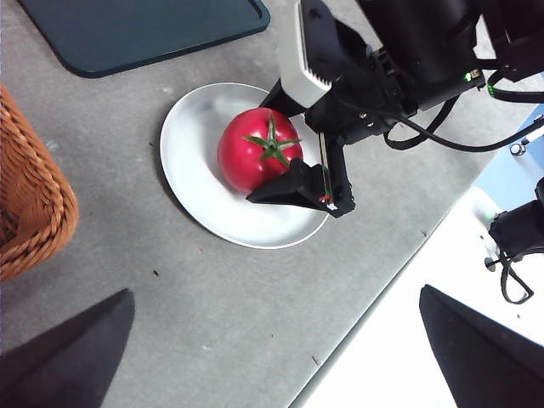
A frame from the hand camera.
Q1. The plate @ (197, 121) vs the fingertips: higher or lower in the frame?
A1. higher

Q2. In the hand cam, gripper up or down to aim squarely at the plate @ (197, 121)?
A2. up

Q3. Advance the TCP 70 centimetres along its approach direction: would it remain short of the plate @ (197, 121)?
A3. nope

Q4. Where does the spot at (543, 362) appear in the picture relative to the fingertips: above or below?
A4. below

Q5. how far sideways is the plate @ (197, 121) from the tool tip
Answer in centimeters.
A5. 8.3 centimetres to the left

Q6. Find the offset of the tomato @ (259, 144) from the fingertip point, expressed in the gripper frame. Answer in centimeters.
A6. 1.7 centimetres to the left; 0.3 centimetres up; 22.8 centimetres forward

